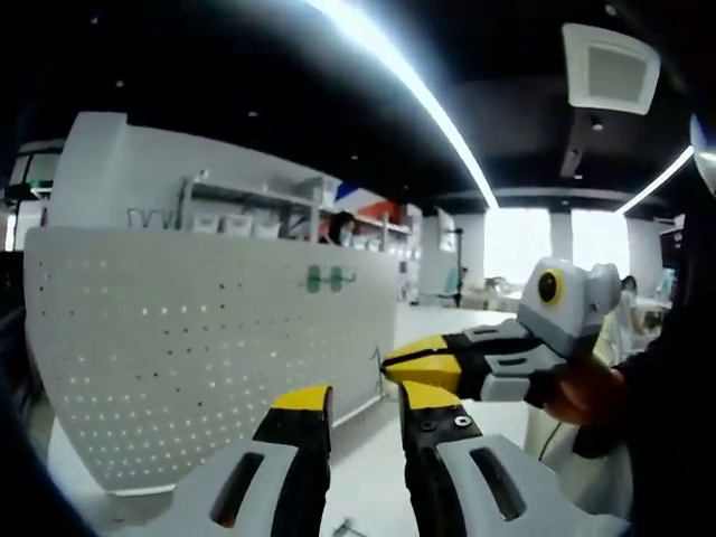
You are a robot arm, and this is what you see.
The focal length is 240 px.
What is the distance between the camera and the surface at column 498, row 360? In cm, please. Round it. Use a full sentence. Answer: The surface at column 498, row 360 lies at roughly 13cm from the camera.
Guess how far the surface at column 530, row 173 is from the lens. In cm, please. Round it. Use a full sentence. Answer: The camera is separated from the surface at column 530, row 173 by 327cm.
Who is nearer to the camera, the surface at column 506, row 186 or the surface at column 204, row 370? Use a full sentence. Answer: Of the surface at column 506, row 186 and the surface at column 204, row 370, nearest the camera position is the surface at column 204, row 370.
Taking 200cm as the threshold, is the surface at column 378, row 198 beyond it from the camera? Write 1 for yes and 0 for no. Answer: 1
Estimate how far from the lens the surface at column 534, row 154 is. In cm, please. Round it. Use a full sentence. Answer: From where the picture was taken, the surface at column 534, row 154 is about 267cm away.
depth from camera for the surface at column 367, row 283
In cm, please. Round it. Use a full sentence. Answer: The surface at column 367, row 283 has a depth from the camera of 49cm.
